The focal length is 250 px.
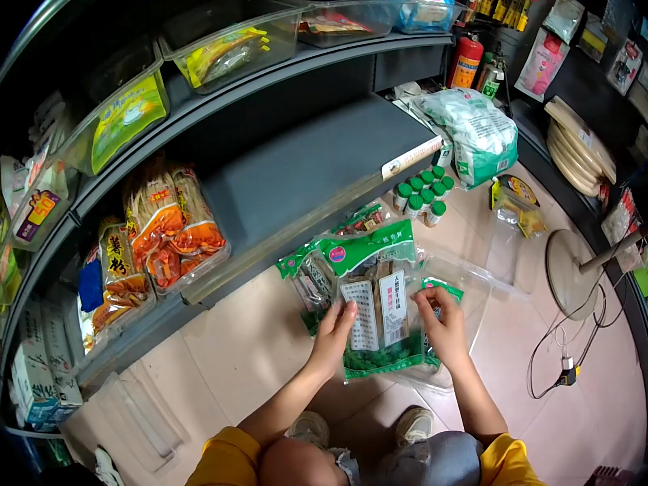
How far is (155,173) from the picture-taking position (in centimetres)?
39.1

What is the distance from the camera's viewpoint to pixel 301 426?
1.554ft

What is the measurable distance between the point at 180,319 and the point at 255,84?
0.640 metres

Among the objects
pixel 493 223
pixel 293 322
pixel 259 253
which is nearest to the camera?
pixel 259 253

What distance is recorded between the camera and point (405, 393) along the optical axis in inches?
21.49

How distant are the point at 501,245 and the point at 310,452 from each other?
0.823 meters

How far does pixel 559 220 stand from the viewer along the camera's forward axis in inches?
28.99

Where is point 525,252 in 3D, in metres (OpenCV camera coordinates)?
(0.718, 0.033, 0.681)

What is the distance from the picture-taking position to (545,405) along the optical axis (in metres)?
0.441

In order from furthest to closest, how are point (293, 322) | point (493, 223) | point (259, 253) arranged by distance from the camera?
point (493, 223) → point (293, 322) → point (259, 253)

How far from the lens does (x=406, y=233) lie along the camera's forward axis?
30.7cm

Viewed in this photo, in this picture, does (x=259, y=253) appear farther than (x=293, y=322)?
No

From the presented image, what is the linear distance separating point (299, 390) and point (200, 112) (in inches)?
16.41

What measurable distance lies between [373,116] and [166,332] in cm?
94.1

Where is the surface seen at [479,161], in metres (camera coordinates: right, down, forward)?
(0.534, -0.283, 0.708)

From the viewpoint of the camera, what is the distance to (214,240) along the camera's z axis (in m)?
0.461

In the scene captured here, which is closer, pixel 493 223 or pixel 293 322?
pixel 293 322

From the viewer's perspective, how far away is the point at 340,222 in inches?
29.61

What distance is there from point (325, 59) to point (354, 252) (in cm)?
32.3

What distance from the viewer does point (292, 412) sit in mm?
282

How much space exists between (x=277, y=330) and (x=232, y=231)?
0.966ft

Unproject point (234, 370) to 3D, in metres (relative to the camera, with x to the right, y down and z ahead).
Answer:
(-0.258, 0.360, 0.608)
